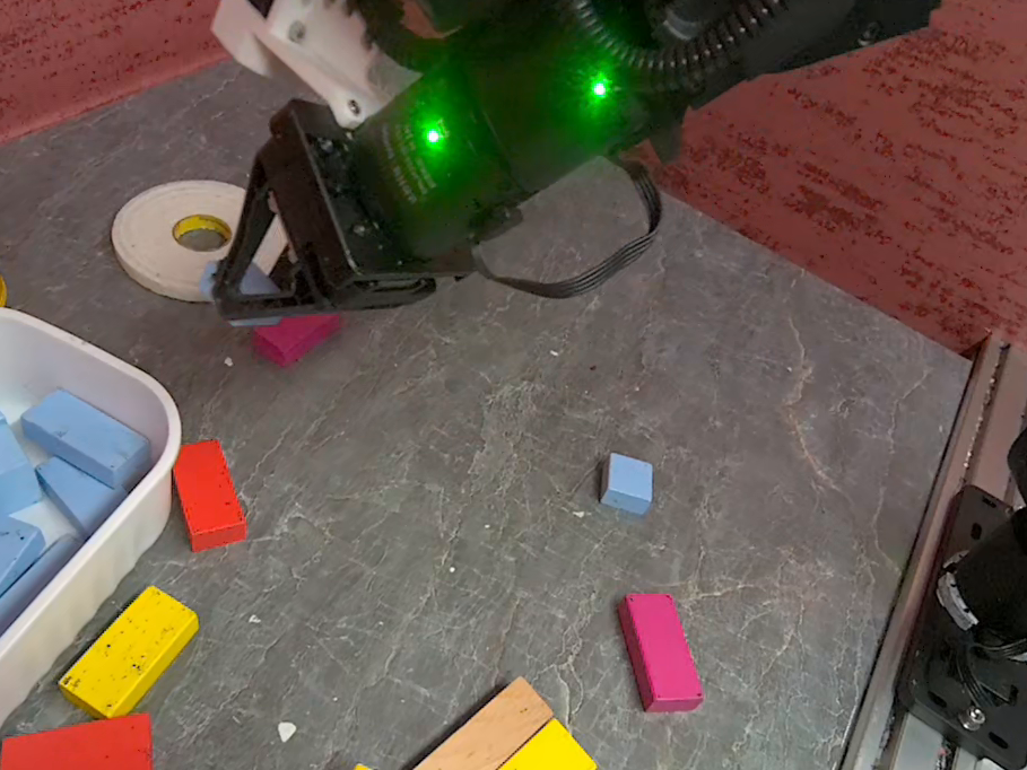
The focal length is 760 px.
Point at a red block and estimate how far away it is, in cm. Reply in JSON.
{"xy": [77, 764], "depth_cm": 33.0}
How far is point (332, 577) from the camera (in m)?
0.420
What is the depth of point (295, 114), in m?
0.279
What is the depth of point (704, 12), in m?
0.216
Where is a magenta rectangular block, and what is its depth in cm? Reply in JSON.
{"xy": [656, 642], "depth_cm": 41.4}
